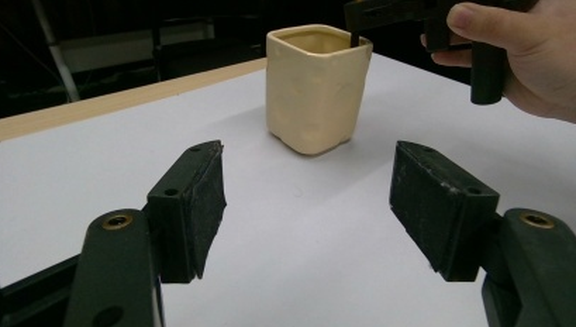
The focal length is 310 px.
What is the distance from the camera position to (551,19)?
191mm

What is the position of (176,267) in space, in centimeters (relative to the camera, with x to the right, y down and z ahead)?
(-2.9, 2.7, 7.9)

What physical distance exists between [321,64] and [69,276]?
0.758ft

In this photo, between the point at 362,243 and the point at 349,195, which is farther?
the point at 349,195

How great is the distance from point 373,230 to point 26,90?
209.7cm

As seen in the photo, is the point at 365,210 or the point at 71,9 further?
the point at 71,9

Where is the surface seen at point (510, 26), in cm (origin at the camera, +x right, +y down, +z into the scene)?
(14.0, -8.7, 19.1)

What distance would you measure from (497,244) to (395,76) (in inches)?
19.51

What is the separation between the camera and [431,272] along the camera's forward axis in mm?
221

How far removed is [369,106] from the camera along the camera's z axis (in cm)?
42.5

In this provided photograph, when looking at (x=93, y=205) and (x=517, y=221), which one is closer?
(x=517, y=221)

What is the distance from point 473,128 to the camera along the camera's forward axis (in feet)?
1.278

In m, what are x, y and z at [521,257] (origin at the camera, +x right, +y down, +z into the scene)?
(0.046, 0.019, 0.060)

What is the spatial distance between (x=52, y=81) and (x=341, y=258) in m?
2.037

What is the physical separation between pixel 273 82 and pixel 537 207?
0.274 meters

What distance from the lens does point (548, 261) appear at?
0.057 m

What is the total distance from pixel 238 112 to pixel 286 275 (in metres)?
0.241

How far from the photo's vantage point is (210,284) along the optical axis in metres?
0.207

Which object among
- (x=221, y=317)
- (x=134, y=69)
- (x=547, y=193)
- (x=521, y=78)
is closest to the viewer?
(x=221, y=317)

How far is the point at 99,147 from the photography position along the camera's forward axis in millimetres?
323

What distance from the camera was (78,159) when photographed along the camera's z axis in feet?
1.000

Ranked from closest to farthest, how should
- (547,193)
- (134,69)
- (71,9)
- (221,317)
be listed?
(221,317) → (547,193) → (71,9) → (134,69)

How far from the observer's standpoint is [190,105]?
40.5cm
